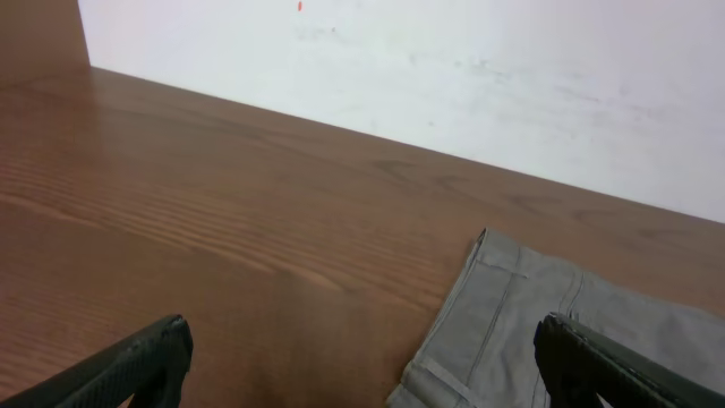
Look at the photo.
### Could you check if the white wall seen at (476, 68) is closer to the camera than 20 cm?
no

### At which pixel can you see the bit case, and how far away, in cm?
not found

